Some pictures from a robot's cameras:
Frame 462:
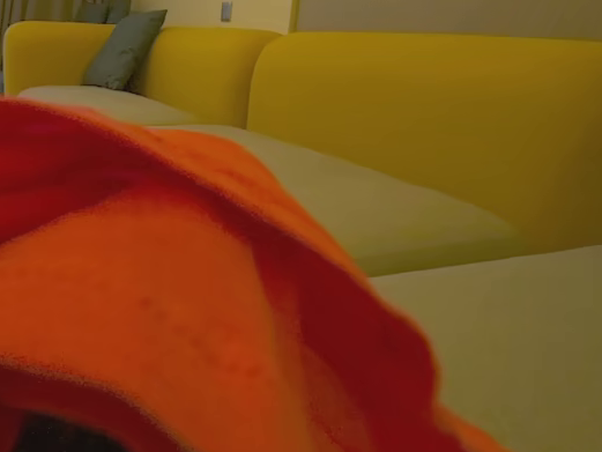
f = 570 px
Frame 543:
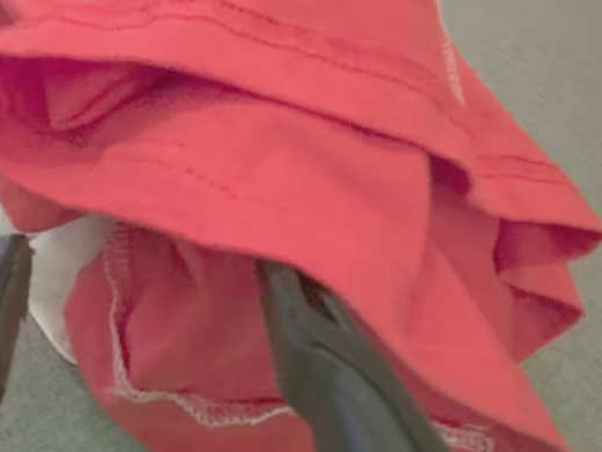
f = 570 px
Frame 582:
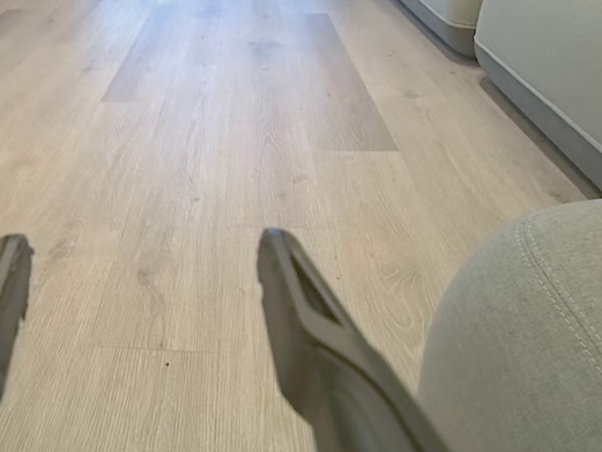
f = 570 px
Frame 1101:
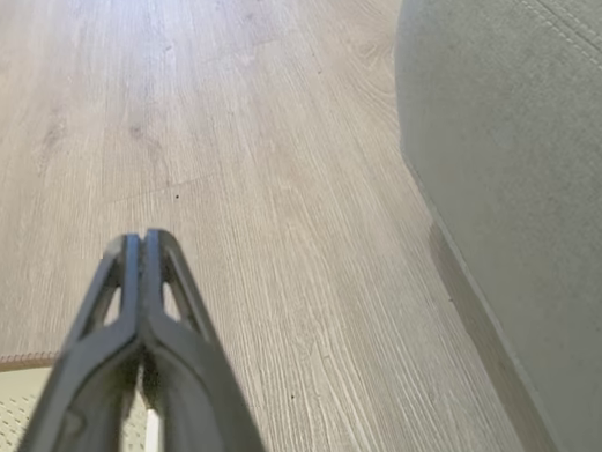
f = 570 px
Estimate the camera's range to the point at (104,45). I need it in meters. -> 1.17
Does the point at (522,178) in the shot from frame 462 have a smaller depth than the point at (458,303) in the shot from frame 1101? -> no
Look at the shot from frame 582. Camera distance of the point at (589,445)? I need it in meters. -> 0.37
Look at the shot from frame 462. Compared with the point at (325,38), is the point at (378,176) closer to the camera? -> yes
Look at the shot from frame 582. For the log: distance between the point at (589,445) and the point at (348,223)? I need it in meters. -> 0.76
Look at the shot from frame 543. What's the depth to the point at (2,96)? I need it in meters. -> 0.12
